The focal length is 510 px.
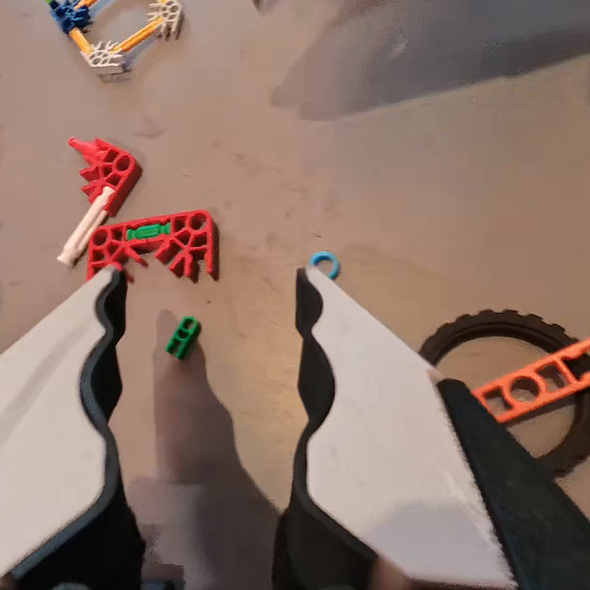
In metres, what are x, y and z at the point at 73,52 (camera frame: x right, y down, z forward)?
(-0.100, -0.107, 0.217)

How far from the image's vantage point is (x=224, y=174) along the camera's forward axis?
18.3 cm

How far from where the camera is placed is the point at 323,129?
0.595ft

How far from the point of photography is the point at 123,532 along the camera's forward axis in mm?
74

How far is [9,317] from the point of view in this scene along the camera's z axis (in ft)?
0.59

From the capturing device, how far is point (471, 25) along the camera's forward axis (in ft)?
0.60

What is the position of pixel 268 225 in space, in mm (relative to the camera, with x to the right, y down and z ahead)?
(-11, -23, 173)

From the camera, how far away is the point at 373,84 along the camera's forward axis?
0.18 metres

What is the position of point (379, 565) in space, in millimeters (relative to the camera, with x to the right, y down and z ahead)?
(10, 34, 64)

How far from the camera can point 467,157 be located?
169mm

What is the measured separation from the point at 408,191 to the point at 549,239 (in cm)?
4.1

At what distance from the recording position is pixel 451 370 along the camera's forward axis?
148 mm

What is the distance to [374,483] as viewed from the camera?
7.5 cm
